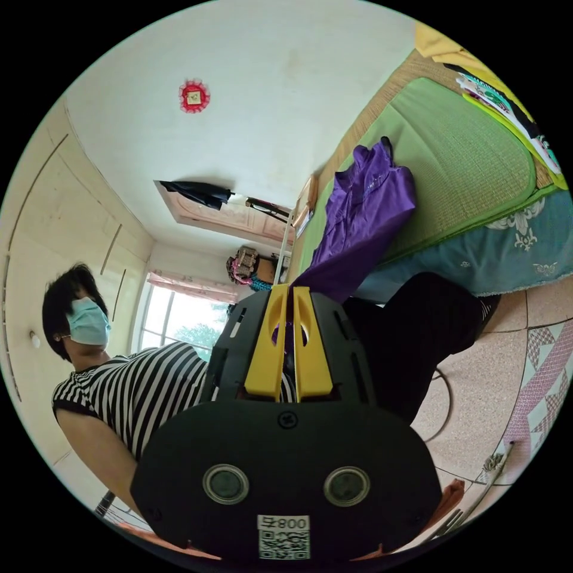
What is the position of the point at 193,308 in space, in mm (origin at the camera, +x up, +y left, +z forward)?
(-348, 2026, 3213)

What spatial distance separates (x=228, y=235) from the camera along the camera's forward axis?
7.985 feet

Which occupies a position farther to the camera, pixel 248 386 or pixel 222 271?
pixel 222 271

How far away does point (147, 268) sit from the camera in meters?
2.772

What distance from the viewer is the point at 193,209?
1983 mm

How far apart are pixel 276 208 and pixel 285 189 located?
0.297 meters

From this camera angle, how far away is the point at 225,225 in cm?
235.5

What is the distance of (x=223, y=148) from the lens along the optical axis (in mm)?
979

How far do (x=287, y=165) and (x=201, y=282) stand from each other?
2.700 meters

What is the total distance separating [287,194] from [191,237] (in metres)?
2.116

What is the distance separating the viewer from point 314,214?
109.0 cm

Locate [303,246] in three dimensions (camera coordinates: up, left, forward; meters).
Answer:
(0.326, -0.103, 1.169)

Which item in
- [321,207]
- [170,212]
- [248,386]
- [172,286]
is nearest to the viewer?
[248,386]

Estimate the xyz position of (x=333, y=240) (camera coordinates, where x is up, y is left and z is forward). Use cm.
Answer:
(21.3, -18.3, 65.9)

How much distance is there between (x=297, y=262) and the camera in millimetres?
1219

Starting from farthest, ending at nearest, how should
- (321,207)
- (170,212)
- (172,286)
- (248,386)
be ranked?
(172,286) > (170,212) > (321,207) > (248,386)

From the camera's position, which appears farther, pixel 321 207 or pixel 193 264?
pixel 193 264

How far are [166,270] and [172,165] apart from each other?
94.66 inches

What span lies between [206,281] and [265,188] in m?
2.303

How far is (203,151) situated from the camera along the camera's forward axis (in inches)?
39.38

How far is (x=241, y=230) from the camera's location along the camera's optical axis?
2.421m

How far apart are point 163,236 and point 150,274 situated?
0.858 meters
